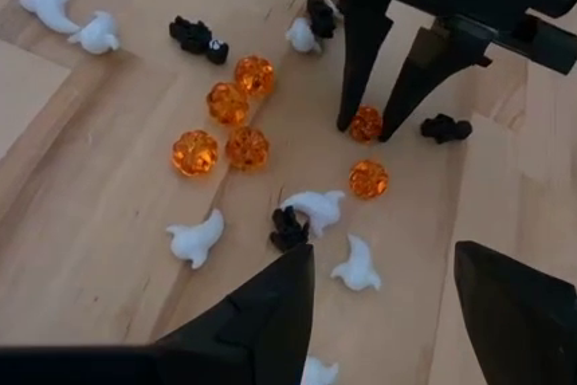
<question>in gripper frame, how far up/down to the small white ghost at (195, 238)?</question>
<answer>Down by 3.7 centimetres.</answer>
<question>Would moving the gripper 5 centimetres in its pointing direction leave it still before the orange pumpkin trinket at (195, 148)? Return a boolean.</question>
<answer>True</answer>
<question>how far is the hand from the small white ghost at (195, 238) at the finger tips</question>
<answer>12.7 centimetres.</answer>
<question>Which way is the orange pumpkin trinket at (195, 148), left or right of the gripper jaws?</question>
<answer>Left.</answer>
